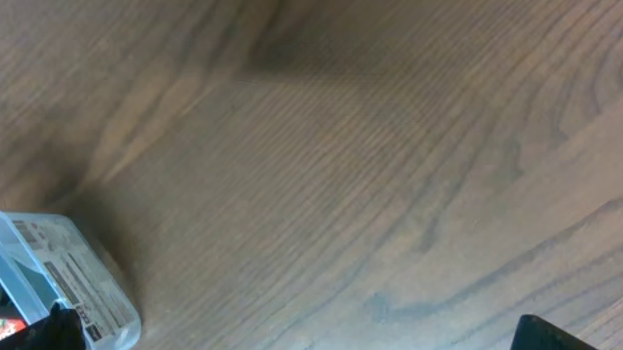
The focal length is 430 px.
### In this picture, how far from the camera is pixel x=611, y=241?
27.5cm

### Could you estimate how far pixel x=605, y=346 is from the camera?
27.1cm

### What's the distance between pixel x=605, y=346 and pixel x=602, y=265?
5.1cm

### Depth of pixel x=244, y=41 from the viewer?
30.3cm

### How far off is pixel x=365, y=68 from whoever took this picture?
29.4cm

### Work out how far pixel x=71, y=137 is from the camera's viewpoint.
30.8cm

### Give the 3D distance separating pixel x=365, y=68 and pixel x=71, y=137.
21.6cm

### Please compute the straight-line distance between pixel x=244, y=41 and pixel x=611, y=241.
27.3cm

